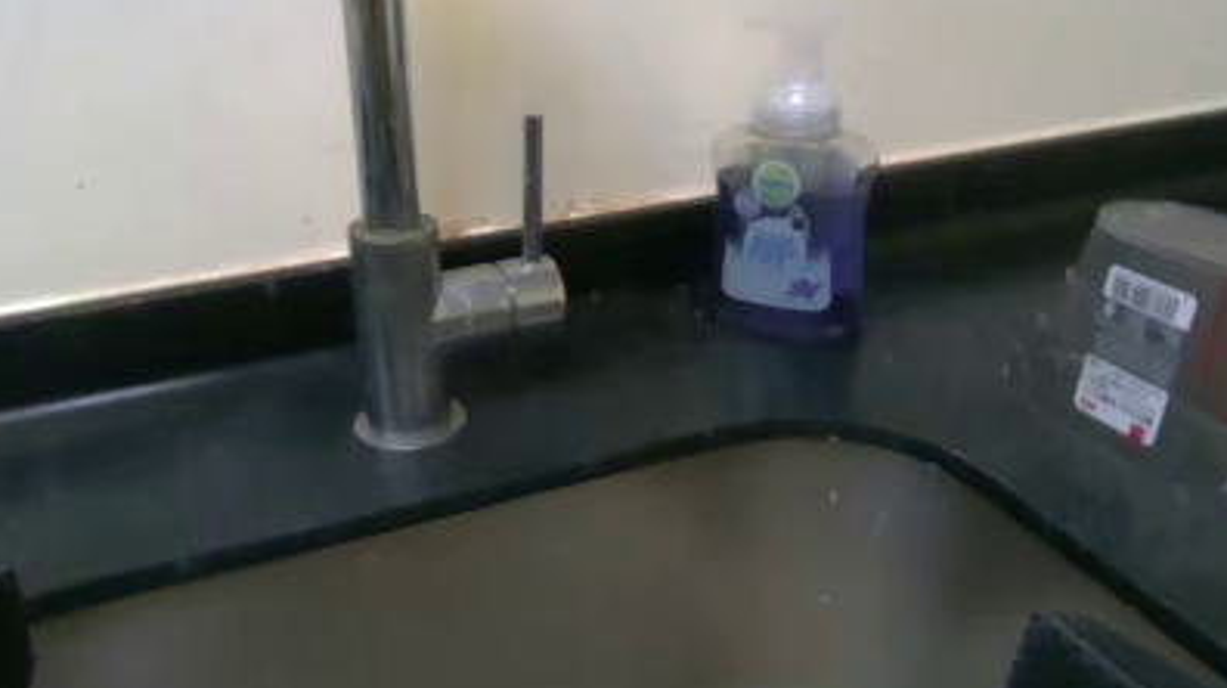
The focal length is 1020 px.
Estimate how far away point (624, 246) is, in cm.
54.3
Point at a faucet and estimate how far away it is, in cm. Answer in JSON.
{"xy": [429, 308], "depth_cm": 40.5}
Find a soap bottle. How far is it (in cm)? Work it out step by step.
Pixel: (791, 162)
Edge pixels: (717, 181), (869, 181)
Apparent size = 869 - 717 = 152 px
Actual size ≈ 7.2 cm
Distance = focal length * actual size / apparent size = 1020 * 7.2 / 152 = 48.3 cm
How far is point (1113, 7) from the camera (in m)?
0.615
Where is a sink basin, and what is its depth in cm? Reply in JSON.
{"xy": [689, 646], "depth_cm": 45.1}
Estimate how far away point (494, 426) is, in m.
0.434
